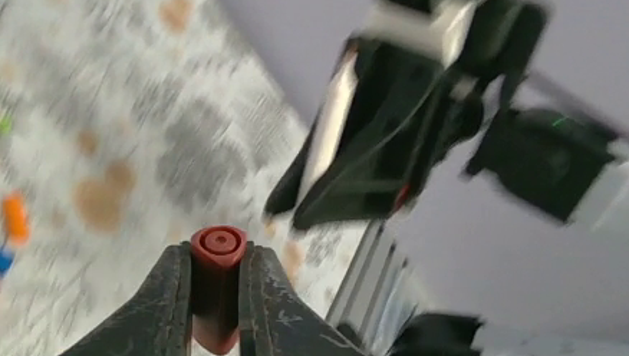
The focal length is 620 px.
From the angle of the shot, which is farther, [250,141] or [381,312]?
[381,312]

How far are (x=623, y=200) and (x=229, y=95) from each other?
41.0 centimetres

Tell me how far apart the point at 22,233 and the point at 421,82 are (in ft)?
0.876

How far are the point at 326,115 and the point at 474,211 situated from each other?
49.6 centimetres

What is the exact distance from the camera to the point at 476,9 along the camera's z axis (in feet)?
1.329

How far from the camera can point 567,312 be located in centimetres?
83.3

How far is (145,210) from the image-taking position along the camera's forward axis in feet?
1.633

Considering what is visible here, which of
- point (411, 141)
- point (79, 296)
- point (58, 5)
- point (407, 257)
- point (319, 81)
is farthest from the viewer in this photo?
point (407, 257)

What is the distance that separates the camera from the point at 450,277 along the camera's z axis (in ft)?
2.827

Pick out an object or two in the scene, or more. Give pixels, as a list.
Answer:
- small red-brown pen cap (214, 279)

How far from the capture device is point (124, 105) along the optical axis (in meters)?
0.533

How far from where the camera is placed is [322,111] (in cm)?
36.8

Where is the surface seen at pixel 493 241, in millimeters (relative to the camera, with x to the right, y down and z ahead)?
(224, 82, 823)

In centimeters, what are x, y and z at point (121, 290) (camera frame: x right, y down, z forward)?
(-14.3, 8.3, 44.0)

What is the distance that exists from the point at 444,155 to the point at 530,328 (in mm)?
519

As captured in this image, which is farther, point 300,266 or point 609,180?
point 300,266

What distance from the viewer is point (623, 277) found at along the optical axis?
2.610 ft

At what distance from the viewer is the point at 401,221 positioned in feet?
2.780
